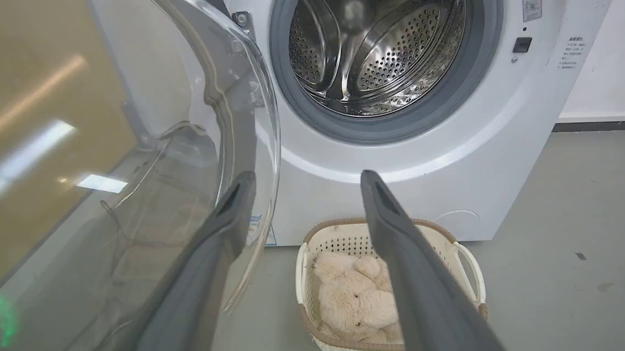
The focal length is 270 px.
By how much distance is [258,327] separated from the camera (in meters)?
0.557

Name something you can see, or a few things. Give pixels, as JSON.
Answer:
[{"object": "bowl", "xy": [157, 137]}]

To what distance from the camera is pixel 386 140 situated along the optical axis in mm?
482

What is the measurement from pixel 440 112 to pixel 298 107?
0.241m

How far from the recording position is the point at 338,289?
1.510 ft

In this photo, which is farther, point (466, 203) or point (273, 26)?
point (466, 203)

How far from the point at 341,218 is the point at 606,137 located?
1166mm

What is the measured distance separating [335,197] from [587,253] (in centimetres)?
64.5

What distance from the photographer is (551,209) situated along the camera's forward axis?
0.730 metres

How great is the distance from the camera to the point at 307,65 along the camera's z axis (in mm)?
754

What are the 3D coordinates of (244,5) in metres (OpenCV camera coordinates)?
(-0.093, -0.233, 0.351)

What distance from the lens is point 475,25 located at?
14.53 inches

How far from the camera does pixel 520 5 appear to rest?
1.104 feet

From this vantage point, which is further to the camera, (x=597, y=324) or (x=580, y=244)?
(x=580, y=244)

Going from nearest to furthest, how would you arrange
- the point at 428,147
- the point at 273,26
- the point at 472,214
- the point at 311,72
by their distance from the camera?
the point at 273,26 → the point at 428,147 → the point at 472,214 → the point at 311,72

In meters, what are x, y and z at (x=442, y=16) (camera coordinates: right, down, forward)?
(0.327, -0.401, 0.640)

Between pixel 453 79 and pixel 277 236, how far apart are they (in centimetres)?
48.5

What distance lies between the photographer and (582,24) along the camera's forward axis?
33.0 centimetres
